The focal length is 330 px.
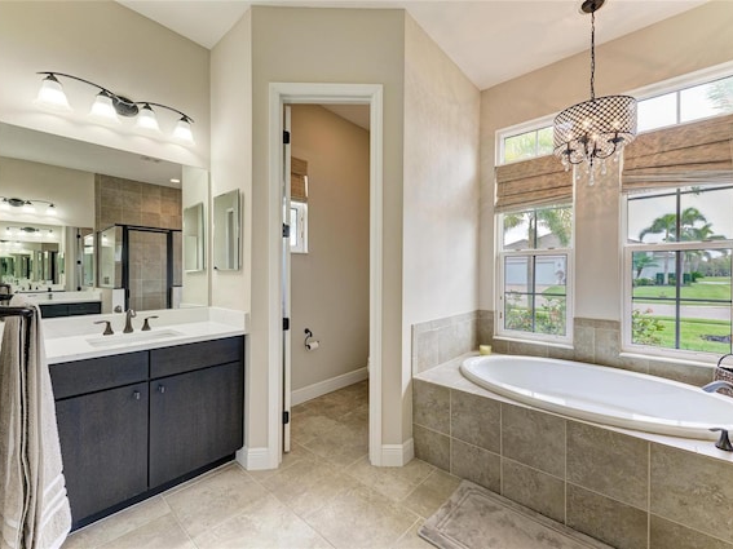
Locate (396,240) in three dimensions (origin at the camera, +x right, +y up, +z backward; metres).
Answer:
(0.18, 0.22, -2.12)

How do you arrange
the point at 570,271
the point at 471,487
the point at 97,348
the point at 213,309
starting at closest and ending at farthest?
the point at 97,348 < the point at 471,487 < the point at 213,309 < the point at 570,271

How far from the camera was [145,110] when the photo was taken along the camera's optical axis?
6.82ft

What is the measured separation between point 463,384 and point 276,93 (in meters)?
2.17

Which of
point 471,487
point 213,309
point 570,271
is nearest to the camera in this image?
point 471,487

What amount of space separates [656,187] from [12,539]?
135 inches

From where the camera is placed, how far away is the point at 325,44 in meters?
2.04

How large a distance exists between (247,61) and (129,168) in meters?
1.02

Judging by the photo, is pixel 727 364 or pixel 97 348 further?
pixel 727 364

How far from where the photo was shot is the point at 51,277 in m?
1.81

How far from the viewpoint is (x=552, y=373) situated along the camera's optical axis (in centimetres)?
260

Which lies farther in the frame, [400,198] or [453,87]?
[453,87]

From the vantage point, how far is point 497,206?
10.0 feet

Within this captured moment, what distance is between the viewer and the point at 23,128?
1.67m

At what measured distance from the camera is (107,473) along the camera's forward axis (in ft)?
5.07

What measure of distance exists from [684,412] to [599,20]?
260 cm

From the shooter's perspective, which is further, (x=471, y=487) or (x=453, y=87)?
(x=453, y=87)

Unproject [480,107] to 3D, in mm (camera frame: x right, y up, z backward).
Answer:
(1059, 1567, -3136)

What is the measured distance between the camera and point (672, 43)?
2310mm

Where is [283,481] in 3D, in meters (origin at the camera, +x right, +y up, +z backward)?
(-0.49, -1.22, -1.93)

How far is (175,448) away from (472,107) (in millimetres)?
3411

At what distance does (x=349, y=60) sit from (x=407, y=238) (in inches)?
46.2

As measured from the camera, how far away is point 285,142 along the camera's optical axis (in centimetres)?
213
